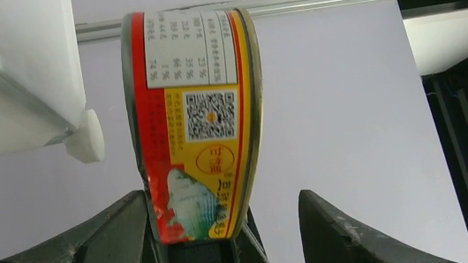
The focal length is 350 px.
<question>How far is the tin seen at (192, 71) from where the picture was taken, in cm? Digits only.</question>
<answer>11.4</answer>
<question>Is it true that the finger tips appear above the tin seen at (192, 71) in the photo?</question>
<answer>no</answer>
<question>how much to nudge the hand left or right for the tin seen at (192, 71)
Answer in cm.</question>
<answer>0.9 left</answer>
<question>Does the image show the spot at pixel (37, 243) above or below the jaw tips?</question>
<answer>below</answer>
